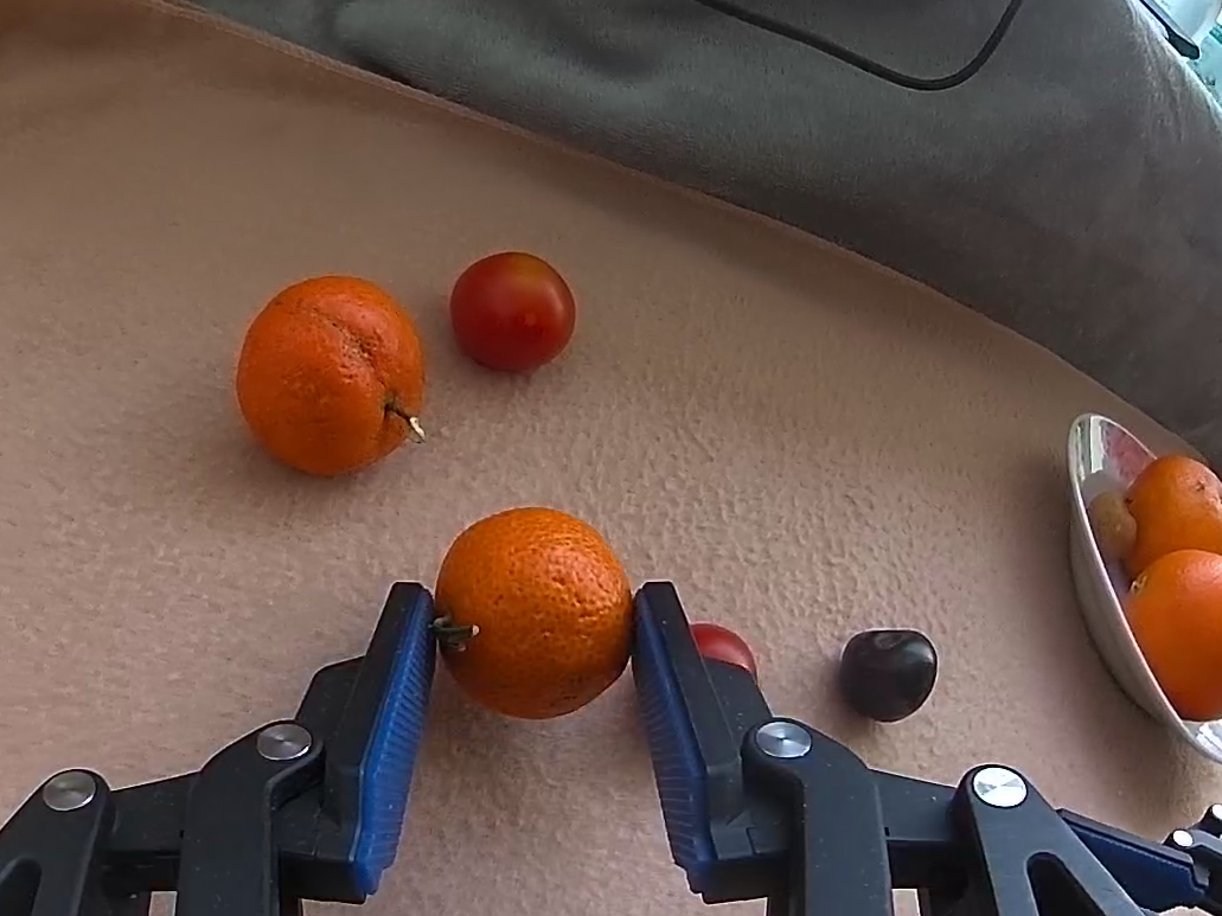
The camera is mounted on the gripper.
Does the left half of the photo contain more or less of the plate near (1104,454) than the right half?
less
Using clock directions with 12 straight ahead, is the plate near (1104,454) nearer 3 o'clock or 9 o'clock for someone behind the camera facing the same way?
3 o'clock
